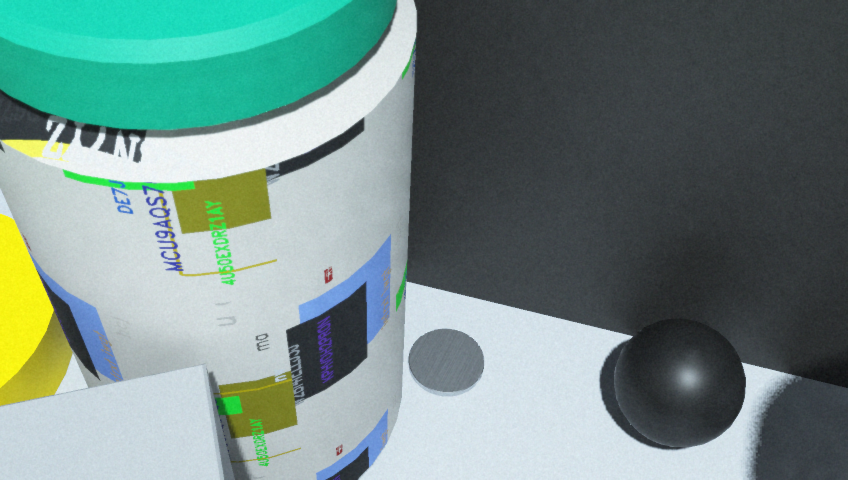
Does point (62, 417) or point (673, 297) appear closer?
point (62, 417)

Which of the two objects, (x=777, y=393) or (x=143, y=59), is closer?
(x=143, y=59)

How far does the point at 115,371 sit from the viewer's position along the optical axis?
173 millimetres

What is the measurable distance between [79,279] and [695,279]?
0.145 m

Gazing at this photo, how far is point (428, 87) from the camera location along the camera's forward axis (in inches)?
8.29

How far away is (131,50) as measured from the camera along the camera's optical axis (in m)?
0.117

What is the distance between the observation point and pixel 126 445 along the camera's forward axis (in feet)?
0.480

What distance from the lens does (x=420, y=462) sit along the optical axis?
0.760ft

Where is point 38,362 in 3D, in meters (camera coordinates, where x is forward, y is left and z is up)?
(0.228, 0.091, -0.029)

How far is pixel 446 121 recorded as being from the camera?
0.711 feet

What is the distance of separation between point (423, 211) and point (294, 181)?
4.21 inches

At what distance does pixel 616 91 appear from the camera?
0.198 metres

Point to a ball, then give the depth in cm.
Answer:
[679,383], 21.6 cm

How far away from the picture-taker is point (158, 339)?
159 millimetres

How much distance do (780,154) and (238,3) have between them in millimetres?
124

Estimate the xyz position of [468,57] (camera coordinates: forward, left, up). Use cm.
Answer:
(20.1, -0.9, 3.8)

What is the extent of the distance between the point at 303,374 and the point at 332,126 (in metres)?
0.057

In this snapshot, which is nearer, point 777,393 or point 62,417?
point 62,417
